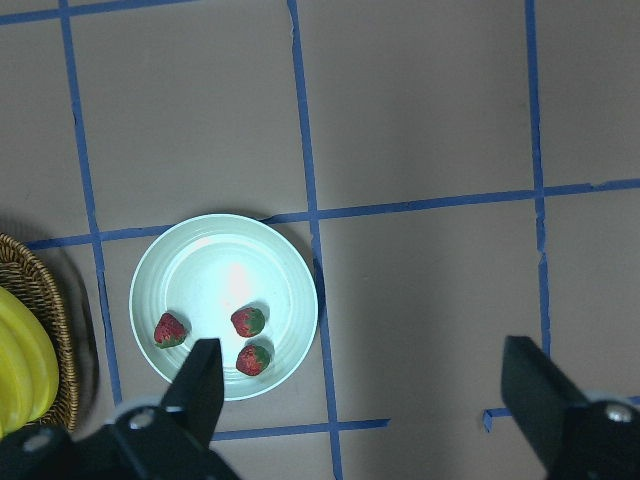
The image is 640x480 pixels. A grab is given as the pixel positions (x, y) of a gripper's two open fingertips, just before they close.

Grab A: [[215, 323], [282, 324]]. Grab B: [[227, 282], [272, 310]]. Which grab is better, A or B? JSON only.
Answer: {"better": "A", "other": "slips"}

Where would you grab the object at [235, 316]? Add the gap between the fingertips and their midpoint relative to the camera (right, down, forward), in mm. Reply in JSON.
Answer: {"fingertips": [[227, 304], [271, 333]], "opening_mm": 56, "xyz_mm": [-84, 87, 504]}

